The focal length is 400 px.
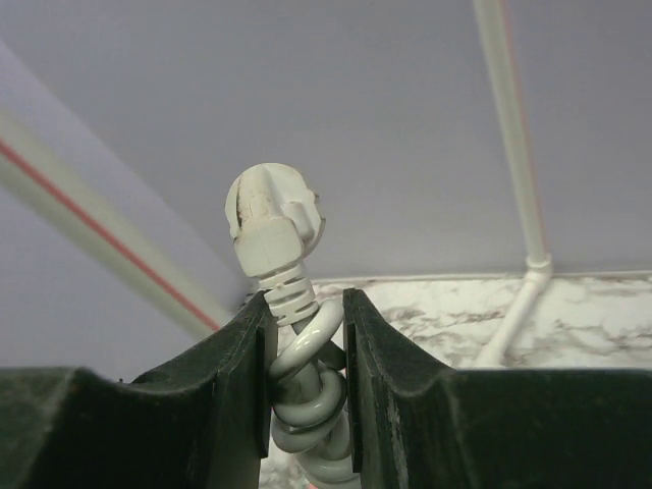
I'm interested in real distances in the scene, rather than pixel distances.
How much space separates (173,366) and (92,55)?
716mm

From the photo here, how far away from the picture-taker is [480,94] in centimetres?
46.2

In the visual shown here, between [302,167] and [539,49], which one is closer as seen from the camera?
[539,49]

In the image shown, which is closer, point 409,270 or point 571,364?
point 571,364

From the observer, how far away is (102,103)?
2.282 ft

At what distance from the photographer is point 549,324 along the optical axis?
22.87 inches

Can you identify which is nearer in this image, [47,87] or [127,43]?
[127,43]

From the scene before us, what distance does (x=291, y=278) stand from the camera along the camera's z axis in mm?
117

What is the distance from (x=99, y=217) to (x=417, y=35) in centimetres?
39.0

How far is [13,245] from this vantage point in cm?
64.0

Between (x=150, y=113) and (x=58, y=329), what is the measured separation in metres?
0.403

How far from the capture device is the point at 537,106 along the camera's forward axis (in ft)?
1.473

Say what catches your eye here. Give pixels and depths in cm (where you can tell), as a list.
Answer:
- coiled white cable (307, 357)
- white plug (274, 219): 11.6 cm

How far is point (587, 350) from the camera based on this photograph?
533mm

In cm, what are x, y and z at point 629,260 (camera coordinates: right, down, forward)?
(43.3, 2.0, 57.0)

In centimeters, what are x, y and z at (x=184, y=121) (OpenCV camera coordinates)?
(-23.9, -20.8, 66.3)

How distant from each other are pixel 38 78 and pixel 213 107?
0.346 m

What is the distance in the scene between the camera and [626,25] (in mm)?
368
